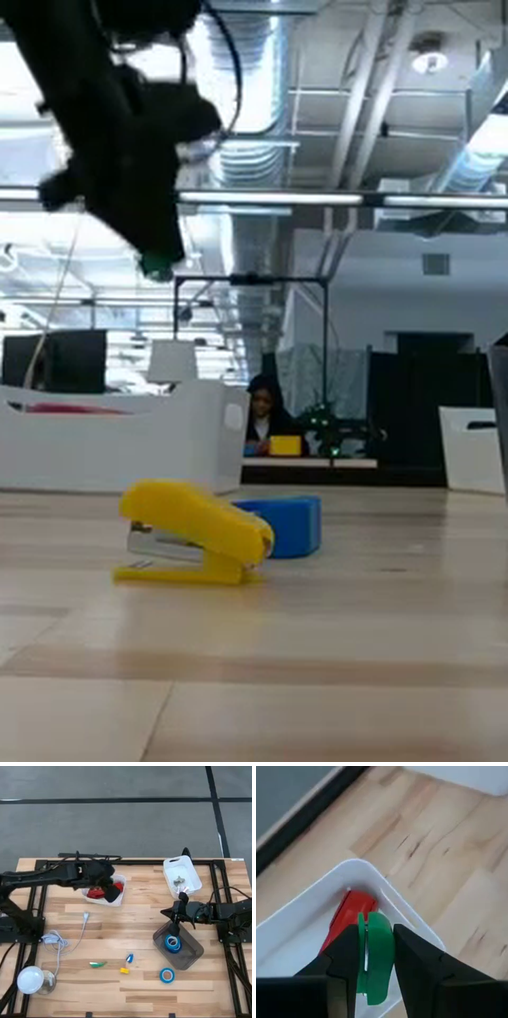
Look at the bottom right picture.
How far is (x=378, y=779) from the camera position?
1.190 ft

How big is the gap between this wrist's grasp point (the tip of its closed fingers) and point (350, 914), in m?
0.134

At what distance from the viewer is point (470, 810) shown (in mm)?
348

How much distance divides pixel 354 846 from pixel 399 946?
25.3 cm

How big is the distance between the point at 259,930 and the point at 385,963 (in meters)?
0.166

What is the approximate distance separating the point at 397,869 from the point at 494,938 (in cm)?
14.6

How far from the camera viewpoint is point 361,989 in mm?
96

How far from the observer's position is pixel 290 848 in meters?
0.318

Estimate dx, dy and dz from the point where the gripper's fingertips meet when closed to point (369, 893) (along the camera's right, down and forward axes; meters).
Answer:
(-0.013, -0.019, 0.150)

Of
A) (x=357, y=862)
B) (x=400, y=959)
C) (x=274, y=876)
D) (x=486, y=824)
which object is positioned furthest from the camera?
(x=486, y=824)

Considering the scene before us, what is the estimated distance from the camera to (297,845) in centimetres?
32.0

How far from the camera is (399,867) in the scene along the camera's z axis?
12.40 inches

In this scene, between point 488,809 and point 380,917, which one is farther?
point 488,809

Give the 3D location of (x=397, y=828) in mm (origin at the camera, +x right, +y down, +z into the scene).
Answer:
(22, -92, 335)

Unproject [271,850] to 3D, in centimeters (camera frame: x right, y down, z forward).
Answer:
(-15.4, -5.8, 30.2)

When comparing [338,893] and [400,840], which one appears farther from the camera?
[400,840]

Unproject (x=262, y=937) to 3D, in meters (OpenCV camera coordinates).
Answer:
(-0.122, 0.046, 0.219)

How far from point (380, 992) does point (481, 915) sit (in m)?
0.237

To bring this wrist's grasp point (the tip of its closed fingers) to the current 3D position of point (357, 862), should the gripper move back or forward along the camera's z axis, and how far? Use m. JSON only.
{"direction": "forward", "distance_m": 0.118}

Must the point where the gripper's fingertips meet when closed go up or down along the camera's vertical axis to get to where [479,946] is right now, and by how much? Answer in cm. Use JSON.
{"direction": "down", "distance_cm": 4.5}

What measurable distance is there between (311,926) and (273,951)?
0.172 ft

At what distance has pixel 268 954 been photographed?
0.255 meters

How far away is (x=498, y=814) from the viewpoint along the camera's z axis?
0.348 metres

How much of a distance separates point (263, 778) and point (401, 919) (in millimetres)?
1417

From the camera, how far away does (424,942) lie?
0.086 meters

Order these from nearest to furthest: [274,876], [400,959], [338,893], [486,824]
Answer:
[400,959], [338,893], [274,876], [486,824]
